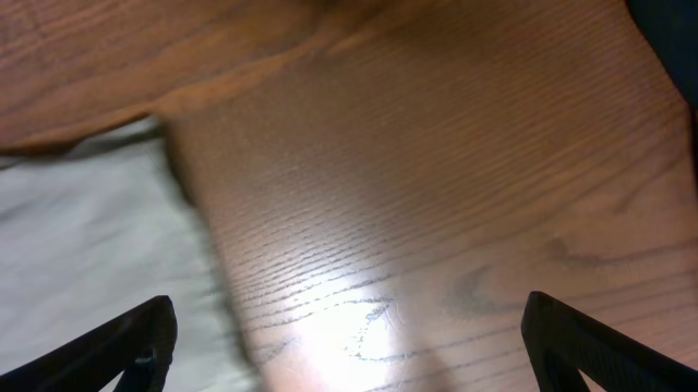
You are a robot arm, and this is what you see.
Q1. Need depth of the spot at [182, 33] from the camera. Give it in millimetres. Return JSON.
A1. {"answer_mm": 228}

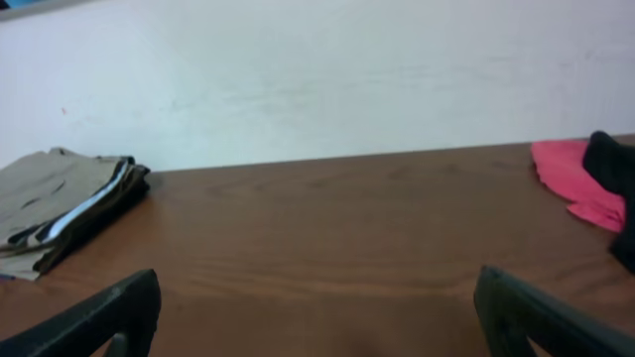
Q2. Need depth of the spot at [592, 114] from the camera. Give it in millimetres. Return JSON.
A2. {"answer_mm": 518}

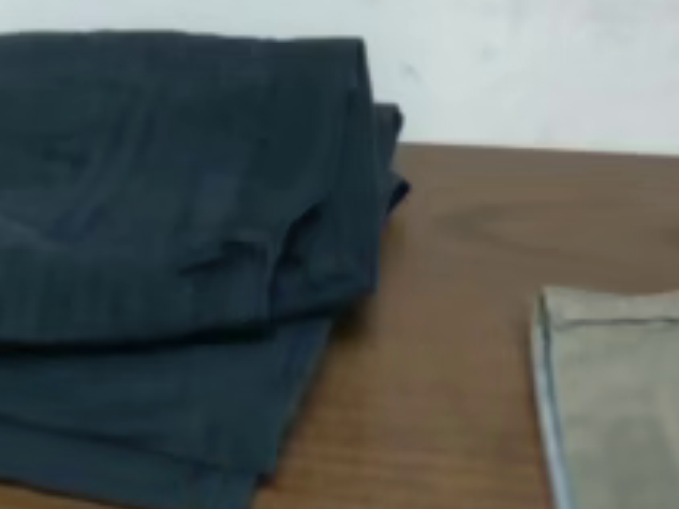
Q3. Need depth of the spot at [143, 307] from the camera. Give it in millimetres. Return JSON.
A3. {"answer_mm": 368}

